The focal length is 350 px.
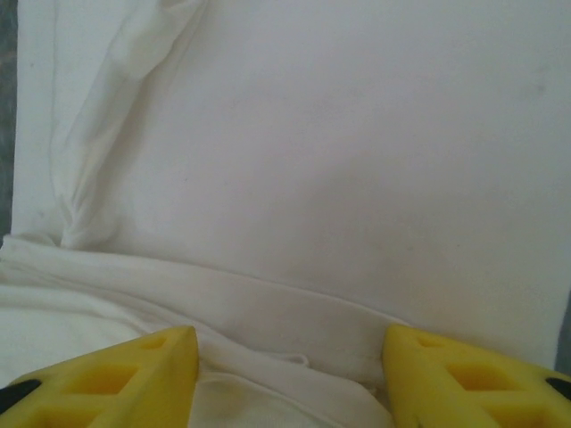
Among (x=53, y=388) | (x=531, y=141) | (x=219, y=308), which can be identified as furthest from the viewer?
(x=219, y=308)

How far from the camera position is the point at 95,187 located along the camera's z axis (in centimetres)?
13.0

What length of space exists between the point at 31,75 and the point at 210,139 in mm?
107

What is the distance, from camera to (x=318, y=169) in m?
0.110

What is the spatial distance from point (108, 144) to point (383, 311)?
0.112 meters

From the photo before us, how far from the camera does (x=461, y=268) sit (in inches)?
3.72

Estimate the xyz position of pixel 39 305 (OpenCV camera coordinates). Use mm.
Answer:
(-94, 35, 130)

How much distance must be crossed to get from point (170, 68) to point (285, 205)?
67 millimetres

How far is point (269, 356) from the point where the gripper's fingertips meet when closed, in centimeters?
1.6

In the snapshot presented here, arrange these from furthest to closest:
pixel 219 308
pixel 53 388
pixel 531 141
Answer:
pixel 219 308 > pixel 531 141 > pixel 53 388

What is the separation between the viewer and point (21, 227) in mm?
154

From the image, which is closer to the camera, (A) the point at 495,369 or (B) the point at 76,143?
(A) the point at 495,369

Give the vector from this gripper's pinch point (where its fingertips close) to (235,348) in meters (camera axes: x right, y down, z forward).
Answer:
(-0.017, 0.006, 0.012)

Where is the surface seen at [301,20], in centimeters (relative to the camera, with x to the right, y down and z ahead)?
(0.4, -6.2, 11.2)

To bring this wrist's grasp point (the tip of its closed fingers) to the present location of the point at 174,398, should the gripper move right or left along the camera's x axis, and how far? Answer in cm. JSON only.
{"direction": "left", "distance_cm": 2.6}

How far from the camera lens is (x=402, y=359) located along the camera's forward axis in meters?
0.080

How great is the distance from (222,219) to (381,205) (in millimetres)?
53

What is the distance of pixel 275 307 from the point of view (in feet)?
0.352

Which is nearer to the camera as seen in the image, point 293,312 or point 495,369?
point 495,369

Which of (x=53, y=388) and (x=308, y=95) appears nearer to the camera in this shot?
(x=53, y=388)

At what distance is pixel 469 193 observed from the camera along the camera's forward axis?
0.094 m

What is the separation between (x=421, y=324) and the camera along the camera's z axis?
0.098m

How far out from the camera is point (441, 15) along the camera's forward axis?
96 mm

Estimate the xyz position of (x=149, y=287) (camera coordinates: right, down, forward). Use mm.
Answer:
(-48, 26, 119)

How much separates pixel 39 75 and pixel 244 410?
0.549 feet

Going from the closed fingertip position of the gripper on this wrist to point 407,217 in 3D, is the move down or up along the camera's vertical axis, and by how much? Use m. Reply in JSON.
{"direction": "up", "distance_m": 0.033}

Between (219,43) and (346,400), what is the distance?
12.2 centimetres
